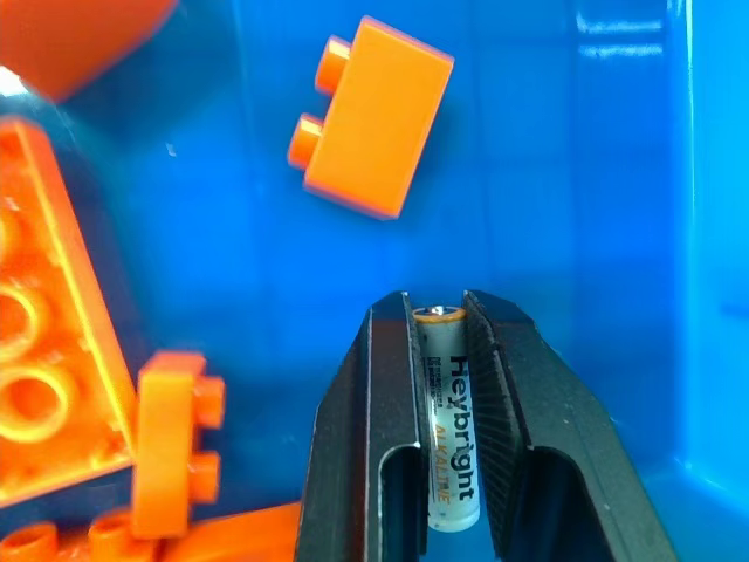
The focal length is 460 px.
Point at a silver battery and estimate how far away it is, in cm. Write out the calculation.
Position in the image: (448, 420)
Opposite edges: (439, 305), (456, 532)
Size in pixels = sqrt((456 - 439)^2 + (532 - 305)^2) = 228 px
Physical size: about 4.9 cm
Distance = focal length * physical size / size in pixels = 460 * 4.9 / 228 = 9.9 cm
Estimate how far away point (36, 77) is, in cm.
8.5
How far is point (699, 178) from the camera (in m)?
0.121
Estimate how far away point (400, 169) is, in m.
0.095
